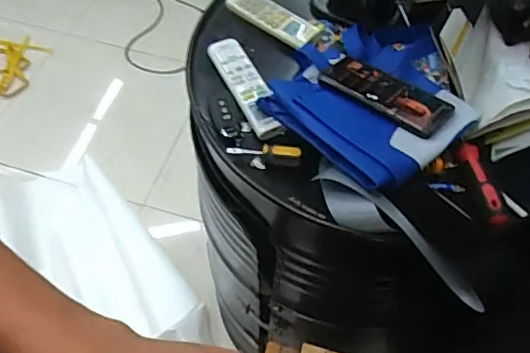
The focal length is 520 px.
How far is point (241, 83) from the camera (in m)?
0.706
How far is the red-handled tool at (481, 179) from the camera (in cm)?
63.0
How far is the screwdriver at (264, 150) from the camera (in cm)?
65.0
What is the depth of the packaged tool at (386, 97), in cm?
67.7
